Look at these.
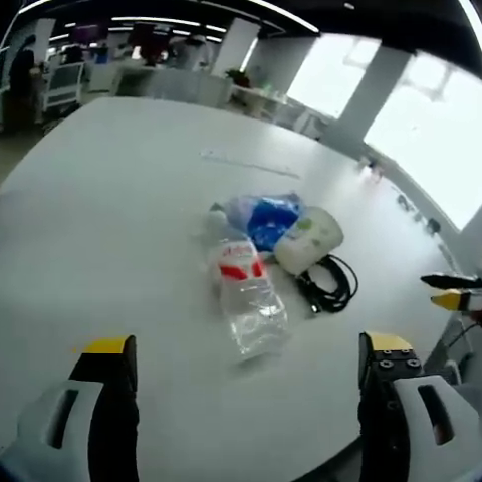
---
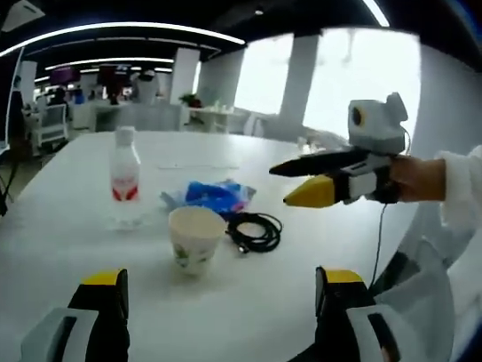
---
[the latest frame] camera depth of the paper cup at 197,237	213 millimetres
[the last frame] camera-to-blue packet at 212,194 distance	413 millimetres
